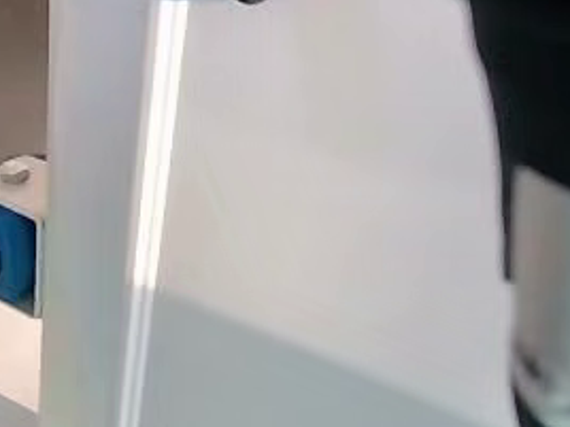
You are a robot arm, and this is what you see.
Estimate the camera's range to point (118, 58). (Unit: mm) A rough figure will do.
207 mm
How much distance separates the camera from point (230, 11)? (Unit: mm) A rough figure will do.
163 mm
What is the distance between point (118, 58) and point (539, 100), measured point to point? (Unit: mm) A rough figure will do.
169 mm
